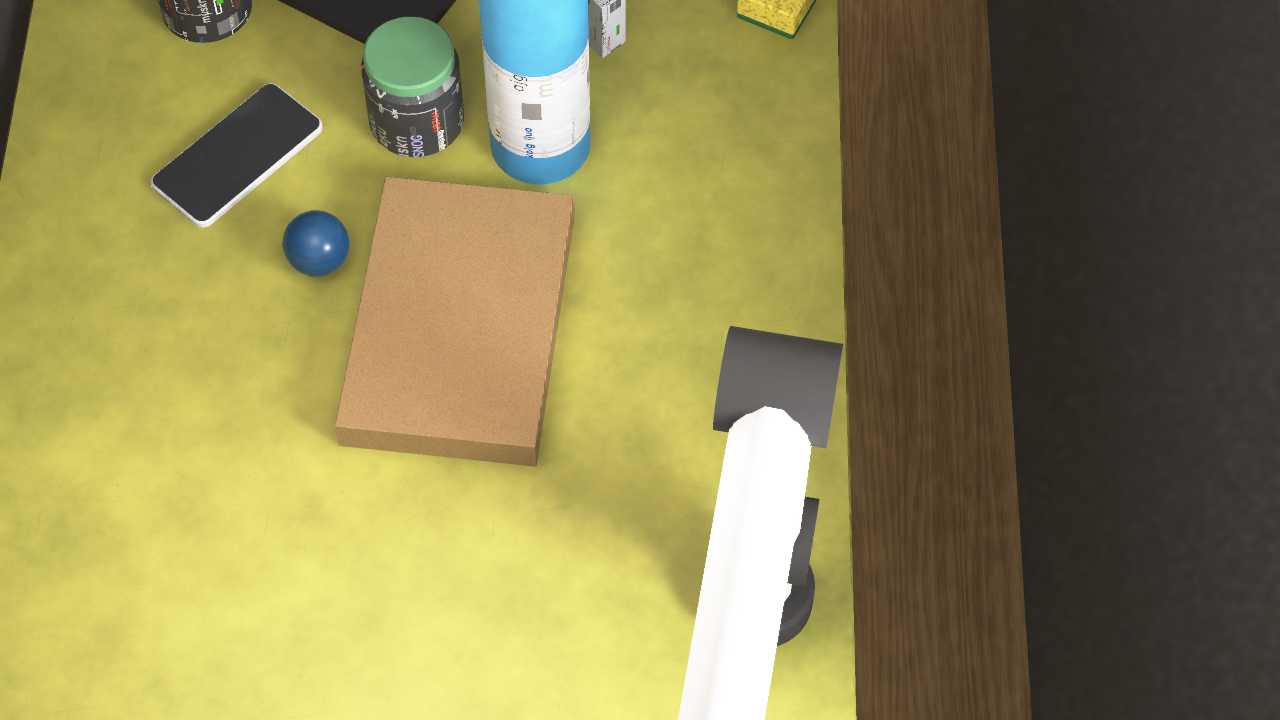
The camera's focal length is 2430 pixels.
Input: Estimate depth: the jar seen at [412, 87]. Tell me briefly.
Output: Depth: 2.0 m.
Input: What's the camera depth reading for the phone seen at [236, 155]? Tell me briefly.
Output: Approximately 2.1 m.
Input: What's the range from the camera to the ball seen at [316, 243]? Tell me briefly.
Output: The camera is 2.0 m from the ball seen at [316, 243].
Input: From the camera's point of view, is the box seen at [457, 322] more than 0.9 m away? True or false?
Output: True.
